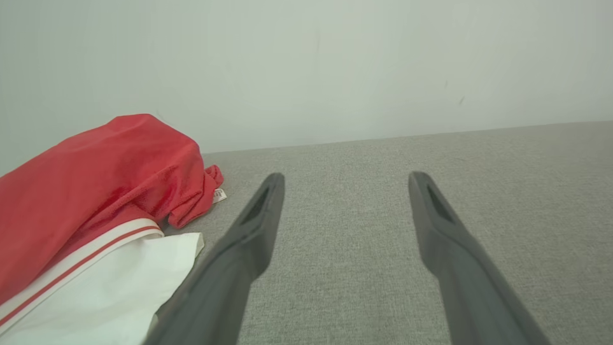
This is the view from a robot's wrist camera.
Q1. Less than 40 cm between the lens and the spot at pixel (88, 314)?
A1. yes

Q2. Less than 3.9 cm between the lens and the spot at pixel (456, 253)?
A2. no

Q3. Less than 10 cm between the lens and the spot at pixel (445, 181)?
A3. no

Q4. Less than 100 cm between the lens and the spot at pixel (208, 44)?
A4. yes

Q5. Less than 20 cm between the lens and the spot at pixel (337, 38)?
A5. no

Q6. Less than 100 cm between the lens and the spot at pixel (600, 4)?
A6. yes

